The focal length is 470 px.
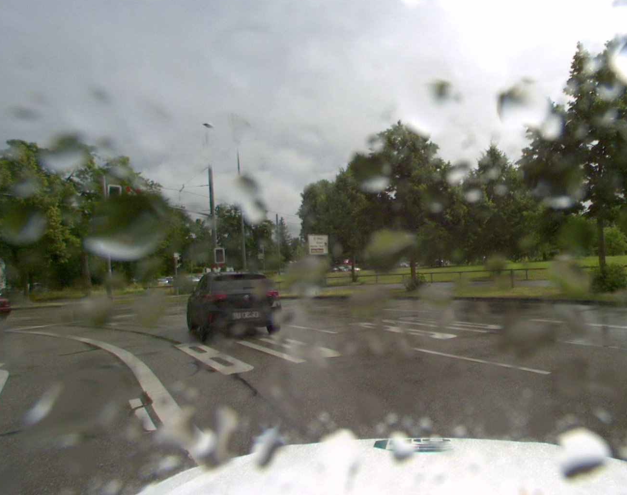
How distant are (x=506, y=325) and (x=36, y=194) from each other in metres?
36.2

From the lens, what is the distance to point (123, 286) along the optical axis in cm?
5066

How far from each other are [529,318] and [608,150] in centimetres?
800

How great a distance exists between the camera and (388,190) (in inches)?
921

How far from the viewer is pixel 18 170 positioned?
125 feet

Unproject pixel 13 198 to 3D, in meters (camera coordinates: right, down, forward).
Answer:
(-19.67, -3.23, 36.79)

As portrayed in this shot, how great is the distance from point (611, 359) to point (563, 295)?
10490mm

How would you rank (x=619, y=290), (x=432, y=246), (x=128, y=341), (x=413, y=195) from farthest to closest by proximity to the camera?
(x=432, y=246), (x=413, y=195), (x=619, y=290), (x=128, y=341)

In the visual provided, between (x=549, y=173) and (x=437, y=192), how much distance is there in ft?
26.8

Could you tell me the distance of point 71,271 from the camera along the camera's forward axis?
5685cm

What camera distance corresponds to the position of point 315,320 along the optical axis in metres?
10.9

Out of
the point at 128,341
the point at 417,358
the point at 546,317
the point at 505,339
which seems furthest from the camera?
the point at 128,341

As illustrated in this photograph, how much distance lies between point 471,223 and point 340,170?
15713 millimetres

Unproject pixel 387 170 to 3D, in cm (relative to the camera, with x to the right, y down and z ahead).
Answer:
(393, -386, 2352)

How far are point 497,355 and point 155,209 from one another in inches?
2176

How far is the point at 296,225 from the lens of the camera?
27.5 metres

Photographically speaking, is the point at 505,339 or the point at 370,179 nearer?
the point at 505,339

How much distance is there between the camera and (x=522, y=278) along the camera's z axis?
2582 centimetres

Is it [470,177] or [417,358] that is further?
[470,177]

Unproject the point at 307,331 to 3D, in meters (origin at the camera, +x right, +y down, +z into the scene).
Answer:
(-0.02, 1.85, 10.69)

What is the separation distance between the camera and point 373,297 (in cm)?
2298

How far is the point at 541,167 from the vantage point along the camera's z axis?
50.6ft

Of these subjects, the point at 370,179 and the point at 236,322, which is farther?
the point at 370,179
